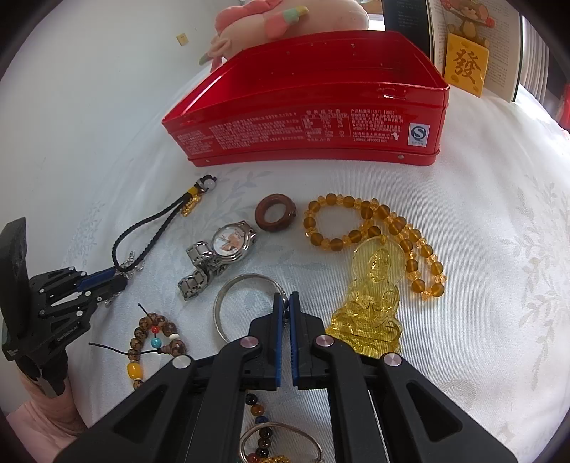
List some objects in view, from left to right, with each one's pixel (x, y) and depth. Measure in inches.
- silver bangle: [224, 289]; 5.6 in
- silver wristwatch: [231, 243]; 5.9 in
- brown wooden ring: [290, 213]; 5.9 in
- yellow buddha pendant: [367, 321]; 4.2 in
- red metal box: [368, 95]; 4.2 in
- amber bead necklace: [404, 233]; 4.6 in

